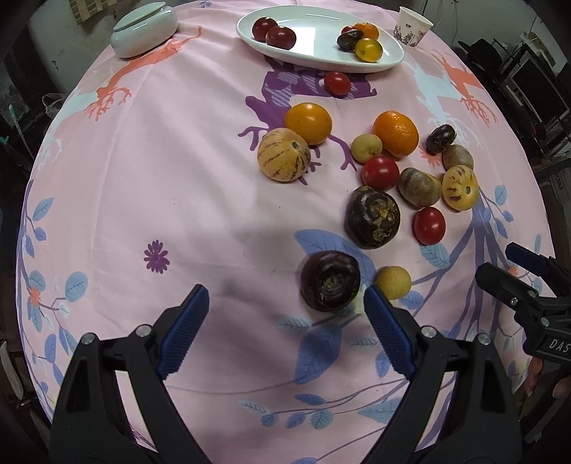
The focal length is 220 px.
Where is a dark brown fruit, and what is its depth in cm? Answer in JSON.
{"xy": [330, 274], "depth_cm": 13.9}
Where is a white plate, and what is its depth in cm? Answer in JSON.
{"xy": [318, 45], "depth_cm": 23.9}
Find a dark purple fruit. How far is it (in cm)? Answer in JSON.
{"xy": [443, 136], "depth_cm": 16.9}
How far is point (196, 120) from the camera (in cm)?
19.1
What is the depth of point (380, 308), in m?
0.093
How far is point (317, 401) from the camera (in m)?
0.126
